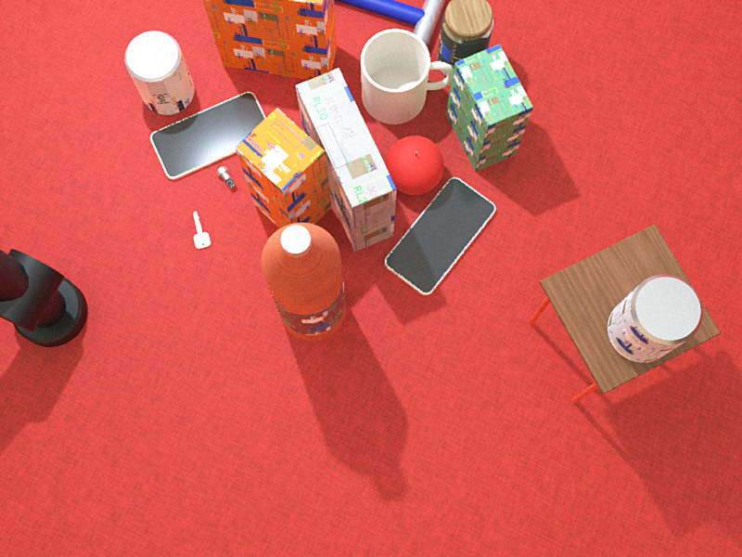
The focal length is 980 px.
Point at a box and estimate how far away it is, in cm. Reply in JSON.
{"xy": [488, 107], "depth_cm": 121.4}
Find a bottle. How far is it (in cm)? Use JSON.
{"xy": [305, 279], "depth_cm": 105.0}
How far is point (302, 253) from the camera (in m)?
1.012
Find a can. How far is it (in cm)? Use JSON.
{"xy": [655, 318], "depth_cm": 99.3}
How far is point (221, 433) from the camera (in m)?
1.264
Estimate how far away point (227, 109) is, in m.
1.373
